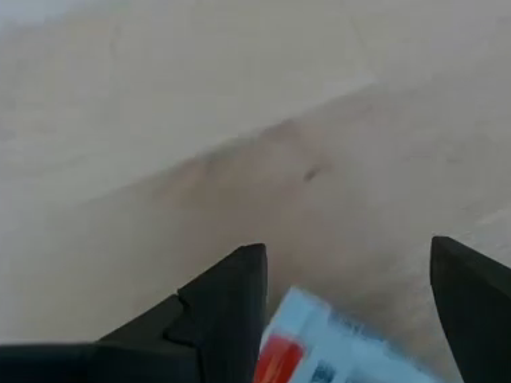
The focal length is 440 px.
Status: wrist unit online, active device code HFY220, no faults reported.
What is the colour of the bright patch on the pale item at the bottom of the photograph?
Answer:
Red
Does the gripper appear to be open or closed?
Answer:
It appears open.
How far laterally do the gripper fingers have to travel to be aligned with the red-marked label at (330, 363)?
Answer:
0.4 centimeters to the left
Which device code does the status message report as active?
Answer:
HFY220
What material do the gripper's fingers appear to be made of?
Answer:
The fingers appear to be made of plastic or rubber.
